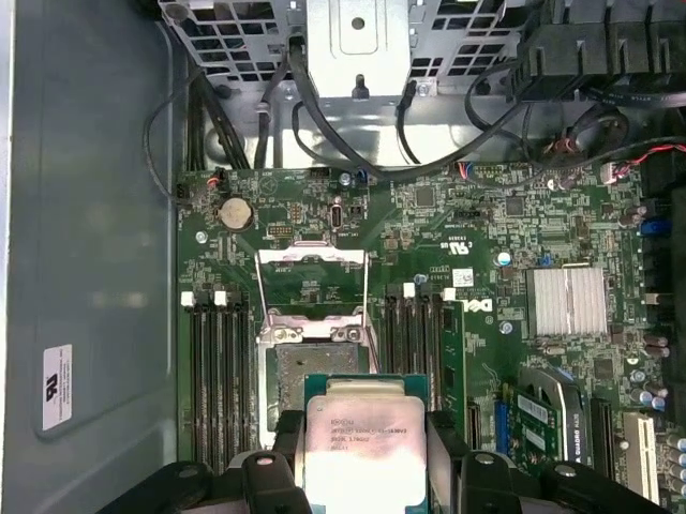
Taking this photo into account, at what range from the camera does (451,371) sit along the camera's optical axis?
24.9 cm

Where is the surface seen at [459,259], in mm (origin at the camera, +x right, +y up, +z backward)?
(76, 1, -274)

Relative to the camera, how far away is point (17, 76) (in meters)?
0.134

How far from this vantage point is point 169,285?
0.269 m

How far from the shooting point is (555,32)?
205 millimetres

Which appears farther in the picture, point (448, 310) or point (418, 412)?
point (448, 310)

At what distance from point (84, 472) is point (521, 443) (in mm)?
218

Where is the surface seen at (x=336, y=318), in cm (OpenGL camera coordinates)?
(-0.3, -3.5, -26.4)

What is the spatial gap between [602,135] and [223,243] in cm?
26.1

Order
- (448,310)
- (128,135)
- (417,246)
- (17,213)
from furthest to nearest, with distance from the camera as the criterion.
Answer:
1. (417,246)
2. (448,310)
3. (128,135)
4. (17,213)

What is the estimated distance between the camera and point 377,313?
27.2cm

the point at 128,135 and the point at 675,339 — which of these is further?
the point at 675,339

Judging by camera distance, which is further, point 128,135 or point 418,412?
point 128,135

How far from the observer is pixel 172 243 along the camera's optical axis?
272 millimetres

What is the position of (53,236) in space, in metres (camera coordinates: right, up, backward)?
(-0.109, 0.010, -0.159)

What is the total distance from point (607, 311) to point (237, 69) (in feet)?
0.932

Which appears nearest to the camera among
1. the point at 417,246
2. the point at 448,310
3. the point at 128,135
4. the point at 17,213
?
the point at 17,213

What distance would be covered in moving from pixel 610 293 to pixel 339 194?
0.186 metres

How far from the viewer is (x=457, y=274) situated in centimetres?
27.3

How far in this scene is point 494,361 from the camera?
269 millimetres

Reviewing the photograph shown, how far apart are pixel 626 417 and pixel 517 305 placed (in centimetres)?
9.6

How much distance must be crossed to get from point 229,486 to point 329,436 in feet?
0.177

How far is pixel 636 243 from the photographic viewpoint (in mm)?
272
